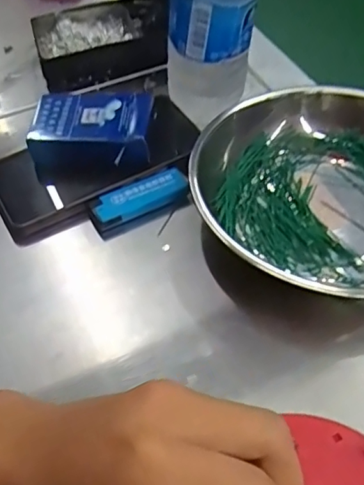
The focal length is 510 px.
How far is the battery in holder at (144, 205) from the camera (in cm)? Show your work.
Endpoints: (92, 222), (186, 177)
True size ≈ 7.7 cm
Size in pixels = √((186 − 92)² + (222 − 177)²) = 104 px
Depth = focal length × true size / size in pixels = 510 × 7.7 / 104 = 37.8 cm
